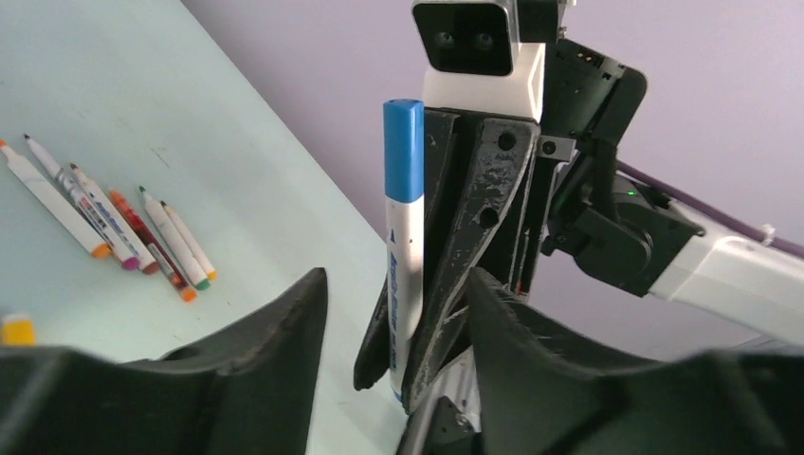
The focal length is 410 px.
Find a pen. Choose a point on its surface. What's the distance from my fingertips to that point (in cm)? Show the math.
Where the fingertips would meet: at (398, 276), depth: about 14.9 cm
Pen: at (57, 171), depth: about 31.7 cm
Forward = object depth - fingertip depth = 31.7 - 14.9 = 16.8 cm
Right of the fingertips: about -27.1 cm
Down from the fingertips: about -6.3 cm
Distance = sqrt(forward^2 + right^2 + down^2) = sqrt(16.8^2 + (-27.1)^2 + (-6.3)^2) = 32.5 cm
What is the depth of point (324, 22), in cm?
60.9
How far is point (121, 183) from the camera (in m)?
0.36
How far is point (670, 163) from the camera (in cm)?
55.3
